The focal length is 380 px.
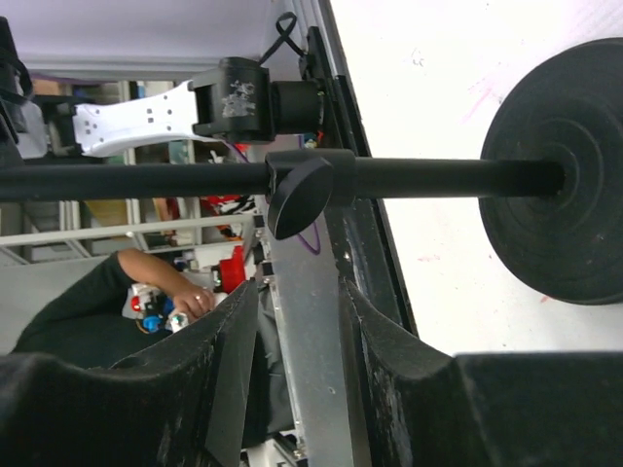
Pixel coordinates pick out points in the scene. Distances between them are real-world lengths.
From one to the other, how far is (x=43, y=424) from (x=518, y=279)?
0.792ft

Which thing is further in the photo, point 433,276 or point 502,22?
point 433,276

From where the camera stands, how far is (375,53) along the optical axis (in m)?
0.349

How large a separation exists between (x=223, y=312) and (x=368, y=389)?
49mm

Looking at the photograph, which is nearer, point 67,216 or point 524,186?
point 524,186

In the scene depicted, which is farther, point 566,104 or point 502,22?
point 502,22

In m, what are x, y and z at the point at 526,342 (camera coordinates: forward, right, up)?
(0.226, 0.127, -0.064)

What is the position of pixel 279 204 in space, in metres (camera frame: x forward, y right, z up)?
(0.133, -0.012, 0.011)

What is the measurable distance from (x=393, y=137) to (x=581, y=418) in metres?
0.326

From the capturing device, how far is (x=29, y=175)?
0.124 meters

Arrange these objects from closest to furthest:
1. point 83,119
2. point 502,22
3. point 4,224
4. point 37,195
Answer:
point 37,195, point 502,22, point 83,119, point 4,224

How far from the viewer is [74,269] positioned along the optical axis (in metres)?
2.173

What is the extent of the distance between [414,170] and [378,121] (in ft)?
0.732

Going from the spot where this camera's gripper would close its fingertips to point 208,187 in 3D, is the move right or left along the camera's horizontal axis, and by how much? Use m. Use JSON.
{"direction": "left", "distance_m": 0.032}

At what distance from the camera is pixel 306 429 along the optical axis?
0.769 meters

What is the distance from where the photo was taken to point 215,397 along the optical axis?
8.2 cm

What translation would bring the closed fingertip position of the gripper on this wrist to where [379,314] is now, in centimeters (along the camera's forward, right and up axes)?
(-4.4, 2.4, -0.2)

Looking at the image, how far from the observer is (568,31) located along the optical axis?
181mm

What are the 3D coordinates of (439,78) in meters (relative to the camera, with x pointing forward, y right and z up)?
(0.271, 0.089, 0.112)

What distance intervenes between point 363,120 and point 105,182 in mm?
303

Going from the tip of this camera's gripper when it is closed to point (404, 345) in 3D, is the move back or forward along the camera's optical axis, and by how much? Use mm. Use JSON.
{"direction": "back", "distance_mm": 67}

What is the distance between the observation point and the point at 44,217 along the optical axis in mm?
2030

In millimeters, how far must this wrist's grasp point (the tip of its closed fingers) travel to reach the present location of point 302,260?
501

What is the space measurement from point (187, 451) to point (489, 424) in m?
0.058

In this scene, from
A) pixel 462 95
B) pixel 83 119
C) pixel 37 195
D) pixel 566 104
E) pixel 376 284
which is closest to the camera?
pixel 37 195

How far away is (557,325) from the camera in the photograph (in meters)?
0.205

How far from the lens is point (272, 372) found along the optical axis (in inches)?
40.89
